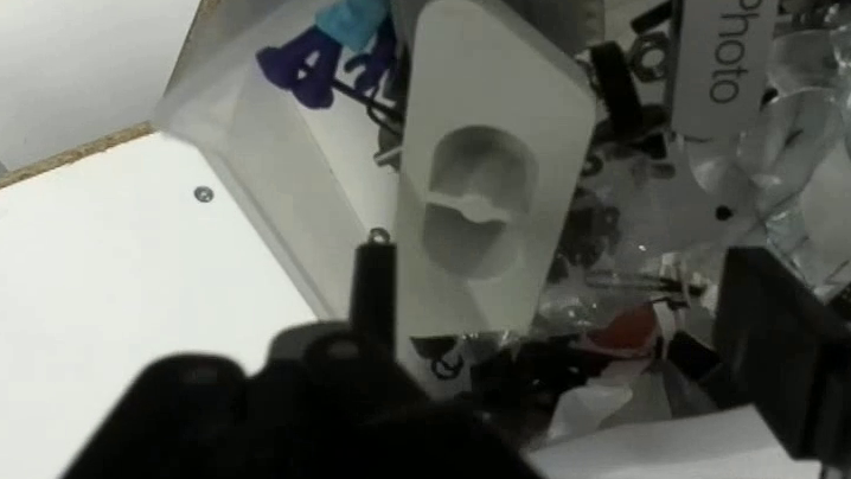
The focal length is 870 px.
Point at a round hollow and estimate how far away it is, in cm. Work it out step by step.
Position in the image: (486, 171)
Edges: (434, 195), (526, 209)
Size in pixels = √((526 − 434)² + (209 − 195)²) = 93 px
Actual size ≈ 2.0 cm
Depth = focal length × actual size / size in pixels = 870 × 2.0 / 93 = 18.7 cm
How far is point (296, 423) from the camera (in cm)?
11.5
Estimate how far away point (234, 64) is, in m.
0.156
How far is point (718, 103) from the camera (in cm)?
16.6
